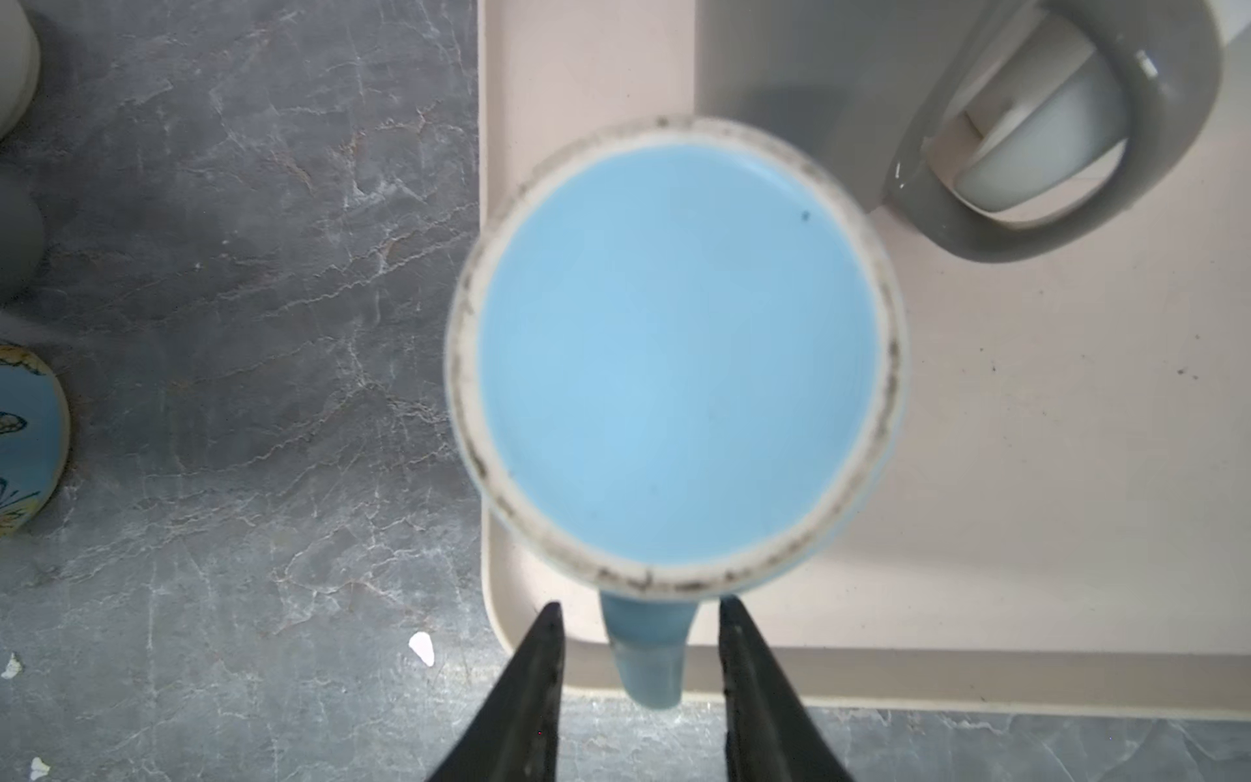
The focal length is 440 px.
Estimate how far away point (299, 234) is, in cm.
18.8
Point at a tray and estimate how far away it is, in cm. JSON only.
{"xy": [1036, 577], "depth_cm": 13.8}
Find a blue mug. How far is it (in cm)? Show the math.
Position in the image: (675, 367)
Opposite edges: (515, 534), (839, 185)
Span in the image = √((839 − 515)² + (534 − 185)²) = 476 px
Actual span ≈ 5.7 cm
Distance from the camera = focal length × actual span / span in the image = 440 × 5.7 / 476 = 5.3 cm
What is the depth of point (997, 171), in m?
0.107
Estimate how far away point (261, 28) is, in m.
0.199
